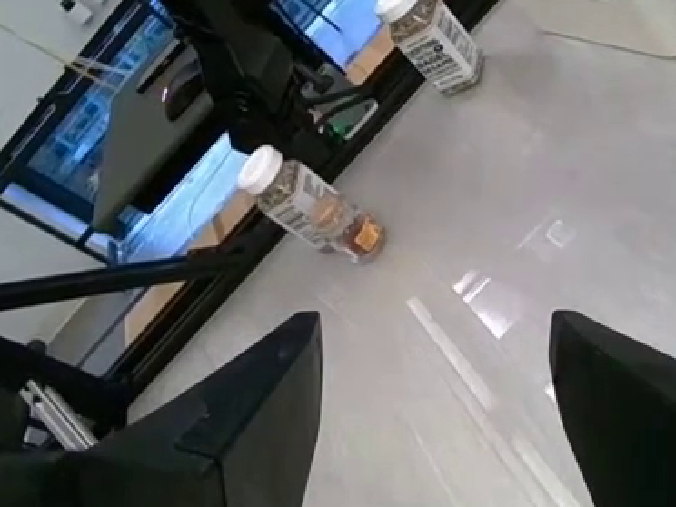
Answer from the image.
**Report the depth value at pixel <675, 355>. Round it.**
It's roughly 29cm from the lens.

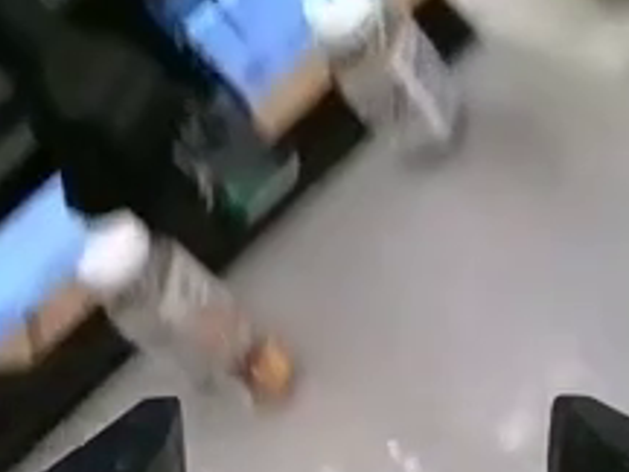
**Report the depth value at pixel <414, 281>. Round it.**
It's roughly 52cm from the lens.

